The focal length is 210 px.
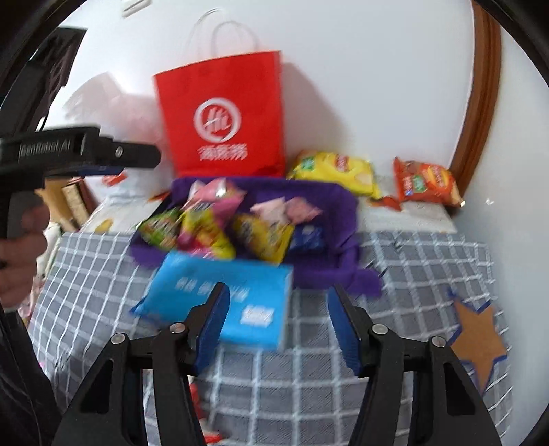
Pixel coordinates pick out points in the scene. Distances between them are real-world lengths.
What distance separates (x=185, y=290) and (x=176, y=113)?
0.314 m

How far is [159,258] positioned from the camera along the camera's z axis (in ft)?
0.871

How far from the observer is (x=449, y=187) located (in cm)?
37.3

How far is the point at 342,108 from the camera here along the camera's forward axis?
0.379 meters

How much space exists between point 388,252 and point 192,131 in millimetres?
399

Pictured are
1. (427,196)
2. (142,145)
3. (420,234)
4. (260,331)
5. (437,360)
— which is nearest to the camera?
(437,360)

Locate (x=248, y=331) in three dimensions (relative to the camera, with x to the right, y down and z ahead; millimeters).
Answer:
(-27, 88, 175)

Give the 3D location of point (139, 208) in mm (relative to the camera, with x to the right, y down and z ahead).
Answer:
(-320, -59, 406)

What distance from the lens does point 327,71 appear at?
321 millimetres

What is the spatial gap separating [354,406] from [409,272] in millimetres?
202

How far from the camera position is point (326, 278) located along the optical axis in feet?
0.787

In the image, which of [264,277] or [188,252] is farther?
[188,252]

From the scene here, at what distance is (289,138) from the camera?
1.458ft

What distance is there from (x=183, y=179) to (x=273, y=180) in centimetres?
19.2

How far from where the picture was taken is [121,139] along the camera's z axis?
0.301 meters

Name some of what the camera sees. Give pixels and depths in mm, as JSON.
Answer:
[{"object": "grey checked tablecloth", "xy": [411, 260], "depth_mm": 282}, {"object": "yellow chip bag", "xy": [334, 169], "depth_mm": 400}, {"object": "orange chip bag", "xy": [425, 183], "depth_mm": 382}]

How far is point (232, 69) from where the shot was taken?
249 millimetres
